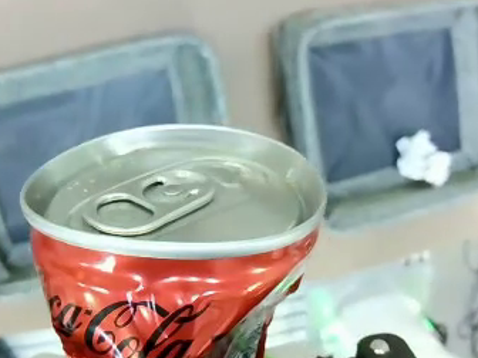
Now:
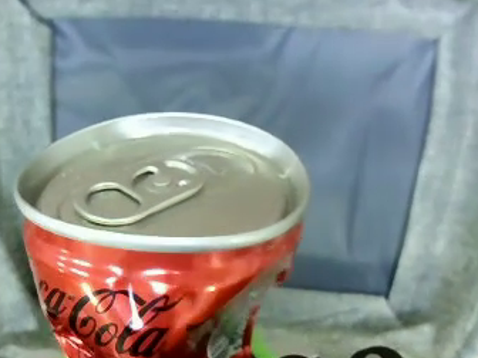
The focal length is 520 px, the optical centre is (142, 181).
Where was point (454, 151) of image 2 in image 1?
[194, 120]
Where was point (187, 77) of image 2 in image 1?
[46, 125]
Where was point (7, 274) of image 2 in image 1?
out of view
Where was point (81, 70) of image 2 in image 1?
out of view
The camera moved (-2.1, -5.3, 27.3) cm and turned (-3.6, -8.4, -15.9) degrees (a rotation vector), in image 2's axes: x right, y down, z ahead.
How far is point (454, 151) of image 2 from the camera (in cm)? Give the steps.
Match in image 1: (194, 120)
Lens distortion: too large to triangulate
Depth: about 25.5 cm
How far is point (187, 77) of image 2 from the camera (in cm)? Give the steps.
Match in image 1: (46, 125)
Lens distortion: small
Corrected for the turn = (46, 125) rotated by (3.6, 8.4, 15.9) degrees = (145, 79)
Parallax in x = 145 - 187 = -42 px
Pixels from centre = 145 - 142 = 3 px
Depth = (focal length * move right - pixels from centre * move ahead) / parallax = (520 * (-2.1) - 3 * 27.3) / (-42) = (-1092 - 81.9) / (-42) = -1173.9 / (-42) = 28.0 cm
